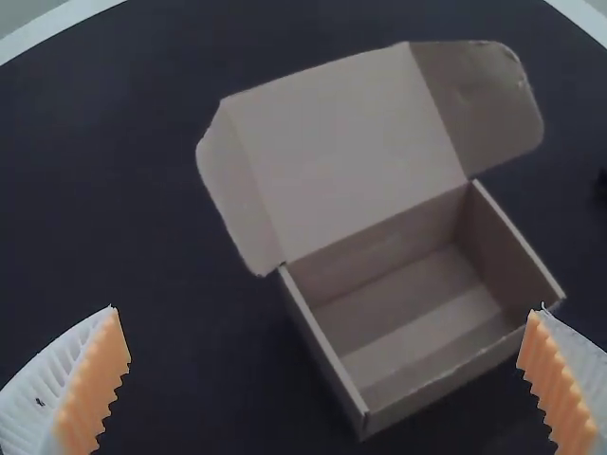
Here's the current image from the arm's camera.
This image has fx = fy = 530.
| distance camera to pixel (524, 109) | 34.3 cm. |
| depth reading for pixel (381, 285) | 45.7 cm. |
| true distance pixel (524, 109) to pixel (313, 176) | 16.3 cm. |
